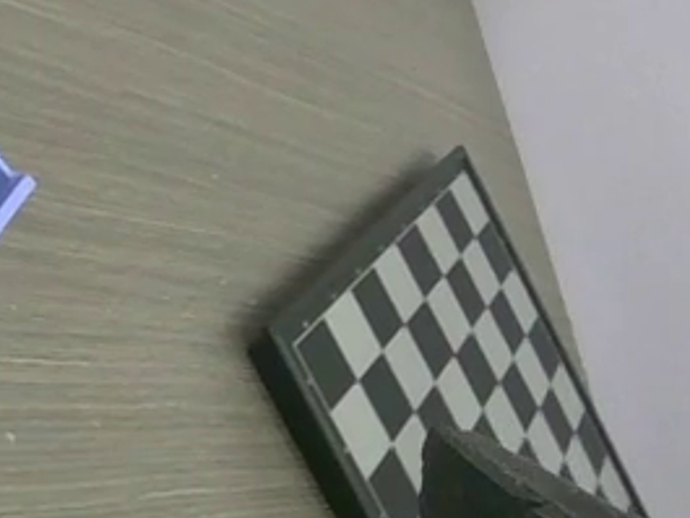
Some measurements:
> What's the camera's distance to the surface at (108,84)?
A. 34.4 inches B. 19.6 inches
B
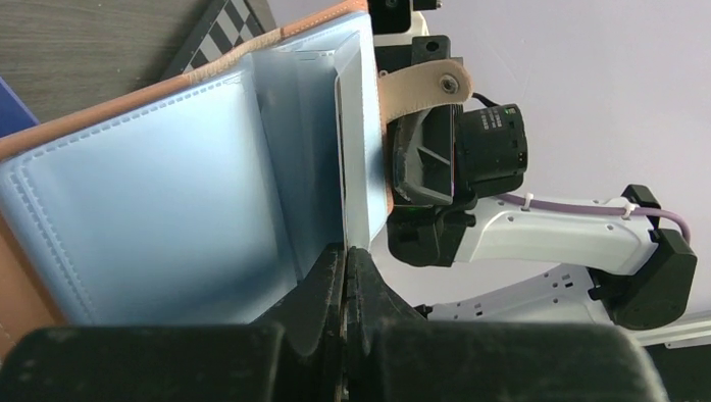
> What's the camera's distance to the surface at (153,191)?
A. 2.1 inches B. 4.0 inches
B
